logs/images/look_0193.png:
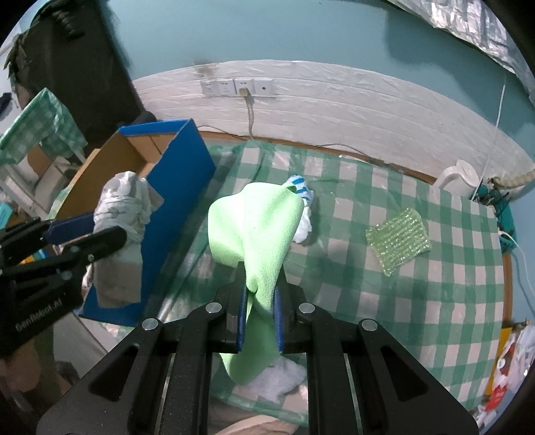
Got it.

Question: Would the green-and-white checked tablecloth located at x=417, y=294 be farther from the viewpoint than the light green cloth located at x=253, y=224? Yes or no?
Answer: yes

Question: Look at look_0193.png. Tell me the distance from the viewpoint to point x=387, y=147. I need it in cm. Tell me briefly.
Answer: The depth is 68.7 centimeters.

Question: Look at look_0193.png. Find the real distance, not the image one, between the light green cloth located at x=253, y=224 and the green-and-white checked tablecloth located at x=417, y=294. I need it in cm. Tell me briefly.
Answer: About 28.0 centimeters, straight-line.

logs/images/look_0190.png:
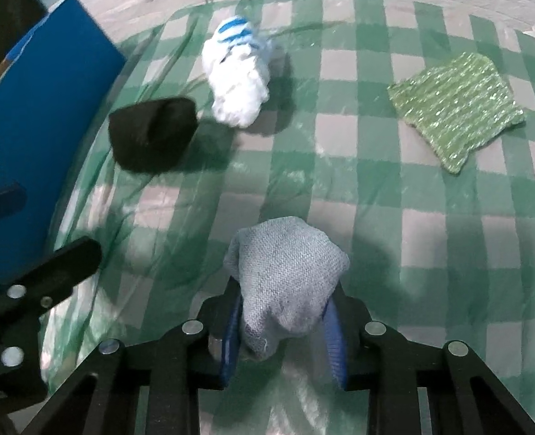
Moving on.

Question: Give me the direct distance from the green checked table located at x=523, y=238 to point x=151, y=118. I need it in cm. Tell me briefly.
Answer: Close to 24.8 centimeters.

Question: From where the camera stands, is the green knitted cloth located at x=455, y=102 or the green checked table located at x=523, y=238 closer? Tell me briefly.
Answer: The green checked table is in front.

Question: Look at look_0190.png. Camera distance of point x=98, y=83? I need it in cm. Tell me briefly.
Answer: Roughly 22.7 centimeters from the viewpoint.

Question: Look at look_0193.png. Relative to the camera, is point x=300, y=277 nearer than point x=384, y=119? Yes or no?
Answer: yes

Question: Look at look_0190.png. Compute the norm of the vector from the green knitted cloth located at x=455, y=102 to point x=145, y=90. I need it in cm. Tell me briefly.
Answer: That's roughly 25.4 centimeters.

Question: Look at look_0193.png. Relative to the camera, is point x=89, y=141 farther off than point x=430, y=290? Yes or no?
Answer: yes

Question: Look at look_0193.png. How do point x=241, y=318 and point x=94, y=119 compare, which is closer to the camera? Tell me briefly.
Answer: It looks like point x=241, y=318 is nearer.

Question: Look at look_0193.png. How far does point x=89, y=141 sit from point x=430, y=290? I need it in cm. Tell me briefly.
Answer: Looks like 132.6 centimeters.

